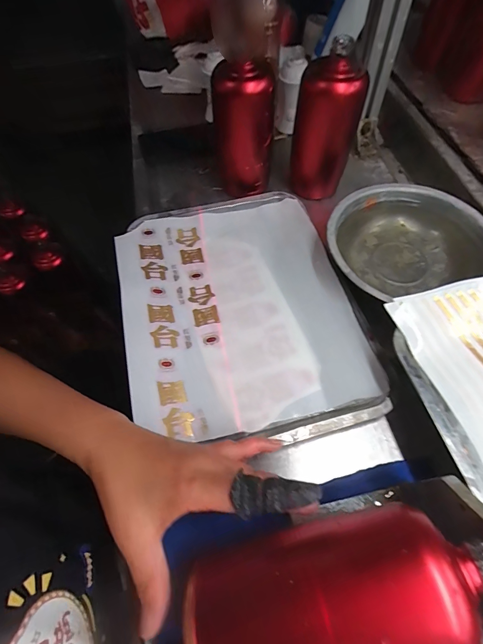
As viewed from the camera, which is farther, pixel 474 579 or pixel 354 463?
pixel 354 463

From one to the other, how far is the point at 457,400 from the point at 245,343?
0.22 metres

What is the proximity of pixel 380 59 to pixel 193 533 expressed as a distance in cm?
63.7

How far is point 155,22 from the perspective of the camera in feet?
2.62

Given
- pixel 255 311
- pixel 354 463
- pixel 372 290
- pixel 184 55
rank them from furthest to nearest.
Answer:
1. pixel 184 55
2. pixel 255 311
3. pixel 372 290
4. pixel 354 463

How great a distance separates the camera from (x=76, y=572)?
0.26 m

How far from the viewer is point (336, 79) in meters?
0.39

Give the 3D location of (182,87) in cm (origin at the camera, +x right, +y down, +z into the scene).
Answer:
(-12.3, -48.7, 68.8)

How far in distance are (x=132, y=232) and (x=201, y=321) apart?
165 millimetres

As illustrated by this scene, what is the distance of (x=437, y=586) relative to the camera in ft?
0.61

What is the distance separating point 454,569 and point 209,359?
26.8 centimetres

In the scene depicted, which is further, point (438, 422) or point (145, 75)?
point (145, 75)

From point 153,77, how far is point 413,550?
3.000 ft

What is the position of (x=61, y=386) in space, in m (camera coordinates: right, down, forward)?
(-0.168, 0.060, 0.310)

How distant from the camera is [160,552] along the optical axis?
223mm

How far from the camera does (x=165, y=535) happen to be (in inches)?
8.83

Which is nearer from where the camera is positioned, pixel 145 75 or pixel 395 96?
pixel 395 96

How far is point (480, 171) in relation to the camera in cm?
48.6

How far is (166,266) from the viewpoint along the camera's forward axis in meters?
0.44

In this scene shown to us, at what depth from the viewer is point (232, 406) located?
353mm

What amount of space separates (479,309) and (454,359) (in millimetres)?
64

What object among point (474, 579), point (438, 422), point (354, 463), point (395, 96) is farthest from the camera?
point (395, 96)

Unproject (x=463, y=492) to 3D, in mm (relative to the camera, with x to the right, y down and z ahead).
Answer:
(152, 116, 226)
